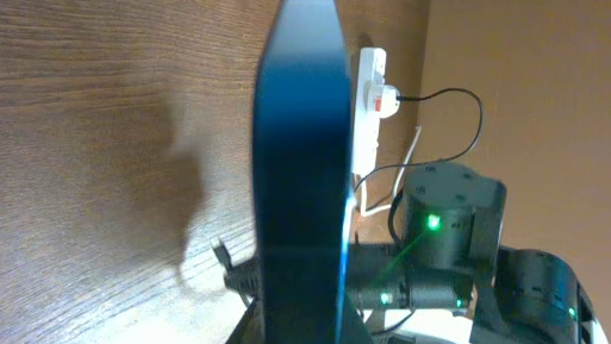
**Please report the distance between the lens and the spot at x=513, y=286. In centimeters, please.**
28.2 centimeters

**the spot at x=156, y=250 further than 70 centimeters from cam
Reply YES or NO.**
NO

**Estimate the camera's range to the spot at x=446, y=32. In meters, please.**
0.865 meters

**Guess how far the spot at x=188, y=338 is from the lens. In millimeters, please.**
375 millimeters

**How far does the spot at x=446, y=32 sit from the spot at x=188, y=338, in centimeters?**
81.0 centimeters

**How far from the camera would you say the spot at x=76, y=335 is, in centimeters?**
27.4 centimeters

